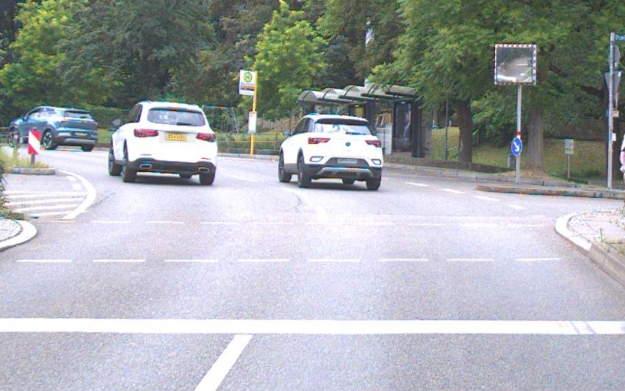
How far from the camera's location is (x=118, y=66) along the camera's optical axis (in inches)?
2320

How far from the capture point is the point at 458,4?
32.7 m

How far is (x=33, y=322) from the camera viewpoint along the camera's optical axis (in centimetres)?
872

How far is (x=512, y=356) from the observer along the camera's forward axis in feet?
24.3

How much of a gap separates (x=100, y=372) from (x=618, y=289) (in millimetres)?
4690

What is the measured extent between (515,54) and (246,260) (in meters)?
17.3

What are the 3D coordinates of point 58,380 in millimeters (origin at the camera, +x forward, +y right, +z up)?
(6886, -1398, -968)

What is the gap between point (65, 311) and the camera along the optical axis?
9002mm

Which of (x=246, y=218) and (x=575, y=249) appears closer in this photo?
(x=575, y=249)

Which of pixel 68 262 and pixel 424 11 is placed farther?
pixel 424 11

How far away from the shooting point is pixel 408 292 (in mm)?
9837

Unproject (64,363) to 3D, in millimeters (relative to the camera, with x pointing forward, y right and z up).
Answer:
(7317, -1449, -938)

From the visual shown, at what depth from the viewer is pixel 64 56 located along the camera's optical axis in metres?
64.7

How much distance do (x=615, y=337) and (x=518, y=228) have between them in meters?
7.66

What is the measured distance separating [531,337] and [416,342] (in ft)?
2.69

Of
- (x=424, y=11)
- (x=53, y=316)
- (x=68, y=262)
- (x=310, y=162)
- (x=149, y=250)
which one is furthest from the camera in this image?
(x=424, y=11)

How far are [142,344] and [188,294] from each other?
76.4 inches

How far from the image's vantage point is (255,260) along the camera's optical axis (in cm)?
1199

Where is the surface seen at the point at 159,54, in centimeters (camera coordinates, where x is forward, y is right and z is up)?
(5793, -735, 647)

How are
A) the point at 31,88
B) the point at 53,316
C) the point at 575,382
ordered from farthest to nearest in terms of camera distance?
the point at 31,88
the point at 53,316
the point at 575,382

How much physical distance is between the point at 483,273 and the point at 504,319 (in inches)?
94.7

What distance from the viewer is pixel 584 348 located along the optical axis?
7.62 metres

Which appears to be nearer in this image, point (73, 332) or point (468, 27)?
point (73, 332)
